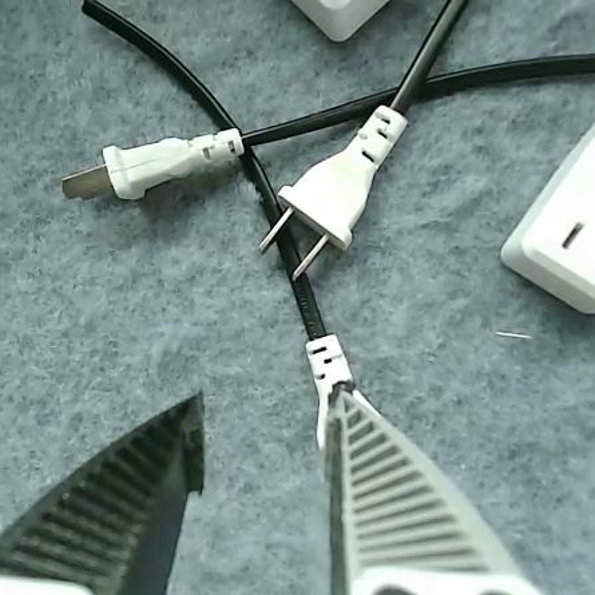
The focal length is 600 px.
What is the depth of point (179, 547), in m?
0.180
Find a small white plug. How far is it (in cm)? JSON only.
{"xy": [328, 197], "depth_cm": 16.5}
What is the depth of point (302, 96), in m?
0.180
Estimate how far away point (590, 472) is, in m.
0.158
